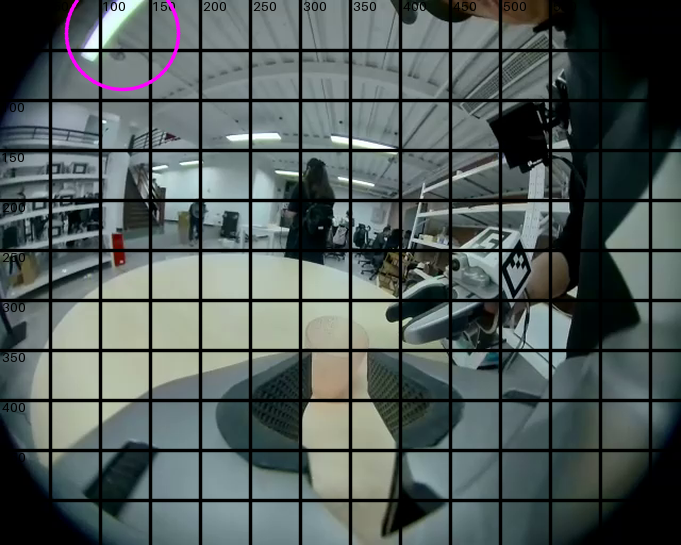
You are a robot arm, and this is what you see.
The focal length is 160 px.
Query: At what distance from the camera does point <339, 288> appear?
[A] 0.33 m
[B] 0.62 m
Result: B
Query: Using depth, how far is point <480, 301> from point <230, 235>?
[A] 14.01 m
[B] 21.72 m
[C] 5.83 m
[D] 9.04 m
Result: C
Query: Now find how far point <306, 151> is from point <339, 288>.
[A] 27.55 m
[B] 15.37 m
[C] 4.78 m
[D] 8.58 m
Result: C
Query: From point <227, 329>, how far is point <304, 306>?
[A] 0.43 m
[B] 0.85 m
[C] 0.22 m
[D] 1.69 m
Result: C
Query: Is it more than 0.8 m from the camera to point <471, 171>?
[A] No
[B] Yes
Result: B
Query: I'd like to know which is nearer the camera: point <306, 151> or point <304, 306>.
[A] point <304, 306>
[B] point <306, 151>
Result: A
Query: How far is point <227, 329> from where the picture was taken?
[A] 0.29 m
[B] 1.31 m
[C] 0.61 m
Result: A
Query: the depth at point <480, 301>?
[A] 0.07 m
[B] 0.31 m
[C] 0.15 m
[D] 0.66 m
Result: C
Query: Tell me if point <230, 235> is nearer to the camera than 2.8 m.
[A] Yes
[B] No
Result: B
